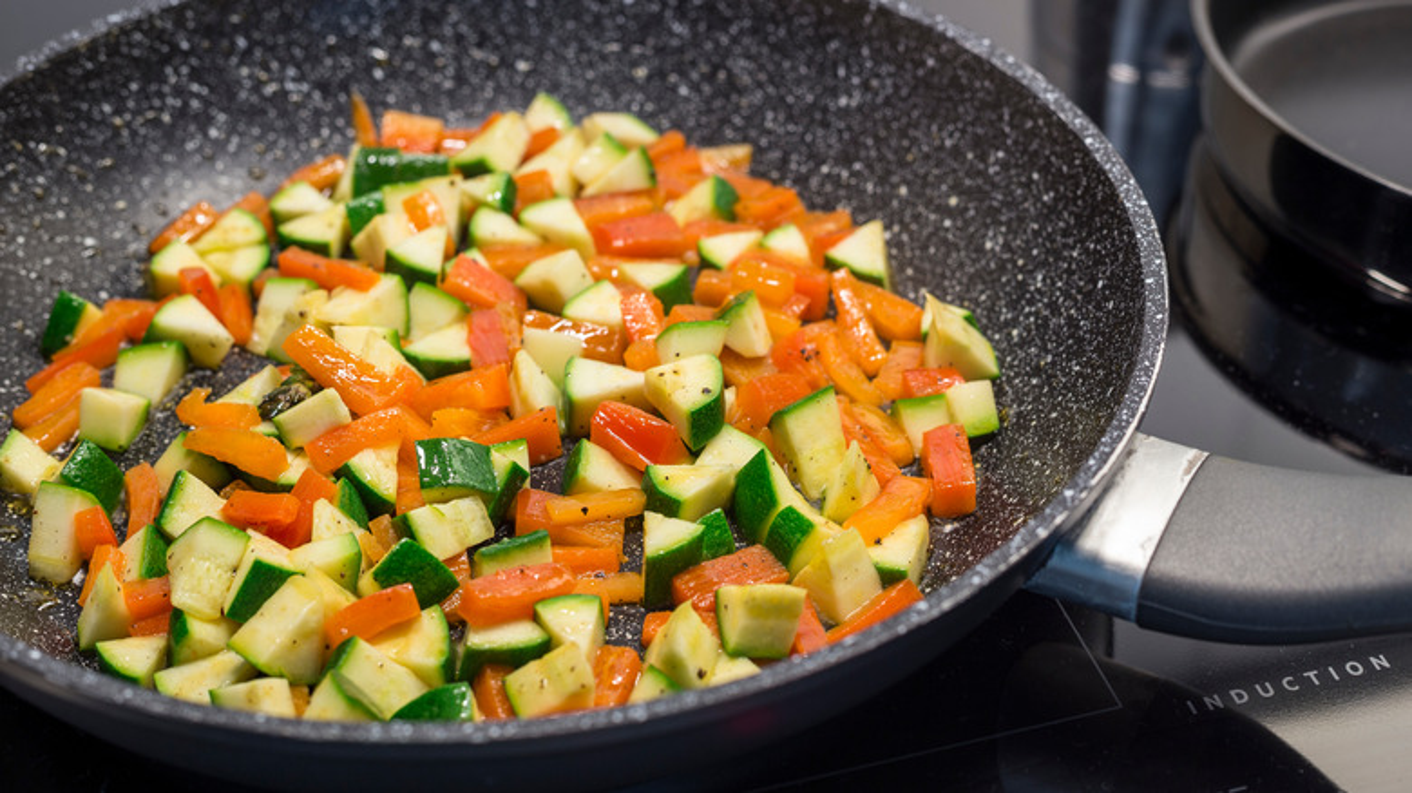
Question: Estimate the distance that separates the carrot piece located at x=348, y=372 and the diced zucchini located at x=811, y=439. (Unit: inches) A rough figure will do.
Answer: I get 4 in.

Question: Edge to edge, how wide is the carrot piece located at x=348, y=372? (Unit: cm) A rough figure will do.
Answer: Just about 1 cm.

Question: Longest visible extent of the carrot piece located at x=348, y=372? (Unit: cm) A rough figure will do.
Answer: Best guess, 3 cm.

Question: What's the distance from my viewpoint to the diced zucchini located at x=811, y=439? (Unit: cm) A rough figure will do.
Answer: Depth: 40 cm.

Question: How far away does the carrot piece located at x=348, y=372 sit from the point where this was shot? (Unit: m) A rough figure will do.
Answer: About 0.41 m from the camera.

